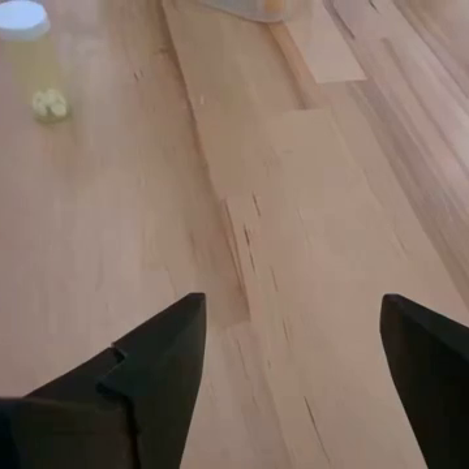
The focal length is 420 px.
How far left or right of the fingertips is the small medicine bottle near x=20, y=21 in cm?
left: 13.0
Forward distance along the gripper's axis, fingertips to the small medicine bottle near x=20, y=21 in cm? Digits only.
13.8
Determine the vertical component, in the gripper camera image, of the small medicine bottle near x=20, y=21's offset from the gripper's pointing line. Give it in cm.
up: 8.4
